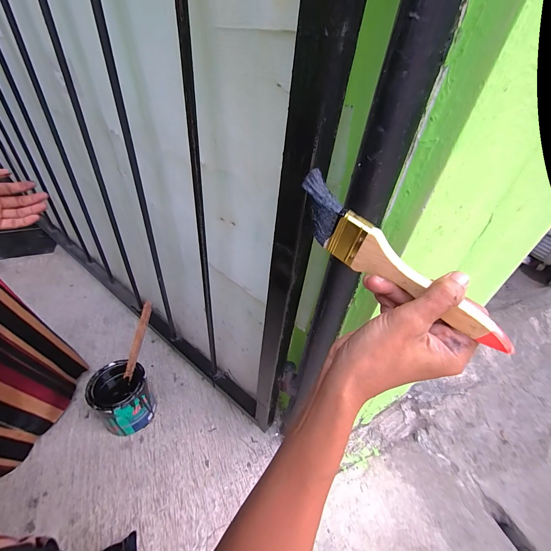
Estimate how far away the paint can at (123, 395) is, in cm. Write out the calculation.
Opposite edges: (105, 365), (138, 431)
True span across the view ≈ 15.9 cm
Span in the image = √((138 - 105)² + (431 - 365)²) = 74 px
Focal length ≈ 260 px
Distance = focal length × true span / span in the image = 260 × 15.9 / 74 = 55.9 cm
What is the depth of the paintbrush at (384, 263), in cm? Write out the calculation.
Opposite edges: (305, 176), (512, 354)
True span across the view ≈ 21.3 cm
Span in the image = √((512 - 305)² + (354 - 176)²) = 273 px
Distance = focal length × true span / span in the image = 260 × 21.3 / 273 = 20.3 cm
